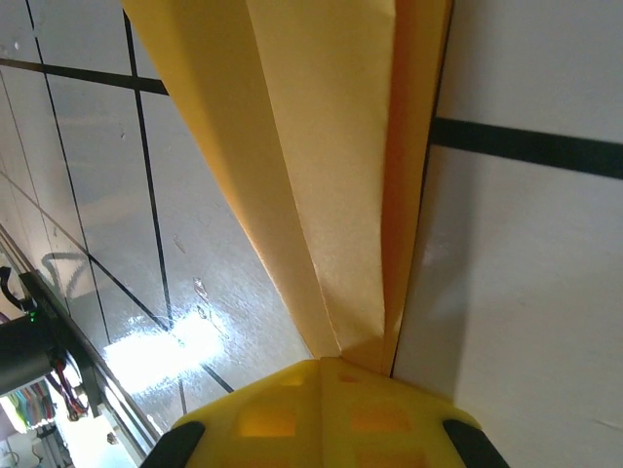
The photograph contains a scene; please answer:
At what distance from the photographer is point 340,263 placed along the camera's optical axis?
0.08 meters

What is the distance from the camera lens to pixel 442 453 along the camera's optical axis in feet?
0.18

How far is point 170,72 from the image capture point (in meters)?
0.10

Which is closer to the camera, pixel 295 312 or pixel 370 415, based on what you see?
pixel 370 415

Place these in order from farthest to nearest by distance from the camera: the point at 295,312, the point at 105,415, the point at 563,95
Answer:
the point at 105,415 > the point at 295,312 > the point at 563,95

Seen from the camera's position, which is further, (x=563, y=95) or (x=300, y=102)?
(x=300, y=102)

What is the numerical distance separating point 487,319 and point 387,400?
0.078ft

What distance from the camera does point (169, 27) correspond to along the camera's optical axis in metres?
0.09

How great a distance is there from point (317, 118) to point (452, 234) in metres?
0.03

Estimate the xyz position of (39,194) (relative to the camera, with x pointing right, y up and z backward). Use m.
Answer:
(-0.194, 0.028, -0.272)

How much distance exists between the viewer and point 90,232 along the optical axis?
20.7 centimetres

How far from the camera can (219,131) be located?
0.305ft

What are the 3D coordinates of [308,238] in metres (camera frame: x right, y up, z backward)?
(-0.001, -0.001, -0.081)

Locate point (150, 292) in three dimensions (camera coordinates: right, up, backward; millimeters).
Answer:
(-70, -25, -166)

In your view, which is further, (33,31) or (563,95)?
(33,31)

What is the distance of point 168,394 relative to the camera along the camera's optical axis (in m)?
0.19

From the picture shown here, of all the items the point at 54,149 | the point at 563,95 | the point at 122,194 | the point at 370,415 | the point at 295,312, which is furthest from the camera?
the point at 54,149

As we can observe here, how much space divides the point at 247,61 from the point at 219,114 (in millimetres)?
16

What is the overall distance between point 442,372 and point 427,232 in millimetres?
27

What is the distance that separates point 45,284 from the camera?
0.38 m

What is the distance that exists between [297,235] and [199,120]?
0.134 ft

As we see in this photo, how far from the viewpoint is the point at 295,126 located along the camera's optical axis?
0.07 meters

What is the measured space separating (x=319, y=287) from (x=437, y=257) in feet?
0.10
